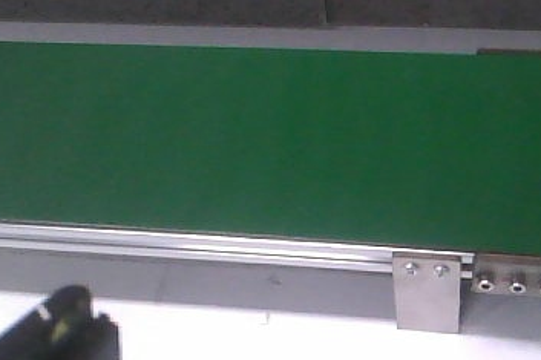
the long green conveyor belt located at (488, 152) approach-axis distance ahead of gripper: 10.9 in
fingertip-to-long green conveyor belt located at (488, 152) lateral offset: right 3.0 in
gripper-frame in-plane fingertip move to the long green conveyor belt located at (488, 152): right 3.0 in; down 3.3 in
